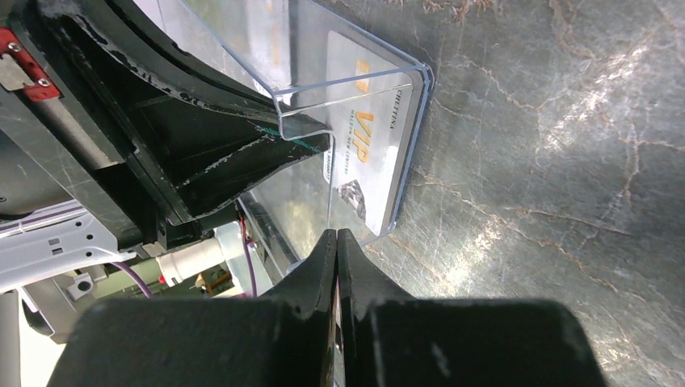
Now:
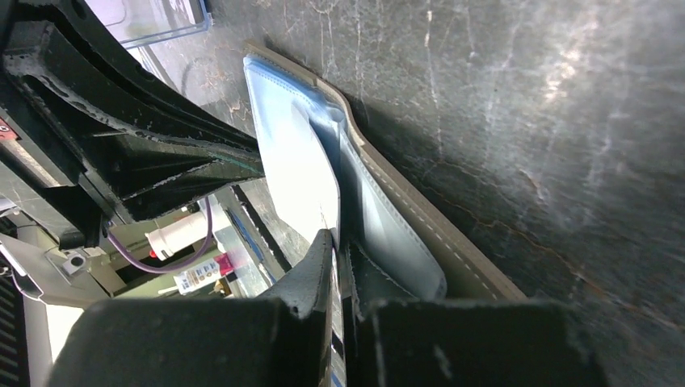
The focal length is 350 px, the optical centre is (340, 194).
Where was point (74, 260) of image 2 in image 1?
[81, 285]
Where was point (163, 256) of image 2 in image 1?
[172, 283]
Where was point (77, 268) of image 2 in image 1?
[84, 293]
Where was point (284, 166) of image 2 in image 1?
out of view
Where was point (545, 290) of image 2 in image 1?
out of view
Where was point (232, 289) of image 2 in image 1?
hidden
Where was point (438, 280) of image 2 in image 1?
out of view
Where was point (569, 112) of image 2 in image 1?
out of view
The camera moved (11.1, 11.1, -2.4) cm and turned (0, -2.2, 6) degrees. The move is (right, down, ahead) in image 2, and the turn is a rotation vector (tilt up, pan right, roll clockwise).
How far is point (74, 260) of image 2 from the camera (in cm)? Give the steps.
Same point in image 1: (81, 285)
Lens distortion: small
Corrected for the turn = (81, 285) rotated by (0, 2.2, -6) degrees = (112, 308)
Shift in y = 308 - 260 = 48 px
Pixels from centre = 308 - 194 = 114 px
Depth = (focal length * move down - pixels from centre * move ahead) / shift = (350 * 11.1 - 114 * (-2.4)) / 48 = (3885 - (-273.6)) / 48 = 4158.6 / 48 = 86.6 cm
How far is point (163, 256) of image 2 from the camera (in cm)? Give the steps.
Same point in image 1: (172, 283)
Lens distortion: small
Corrected for the turn = (172, 283) rotated by (0, 2.2, -6) degrees = (198, 298)
Shift in y = 298 - 256 = 42 px
Pixels from centre = 298 - 194 = 104 px
Depth = (focal length * move down - pixels from centre * move ahead) / shift = (350 * 11.1 - 104 * (-2.4)) / 42 = (3885 - (-249.6)) / 42 = 4134.6 / 42 = 98.4 cm
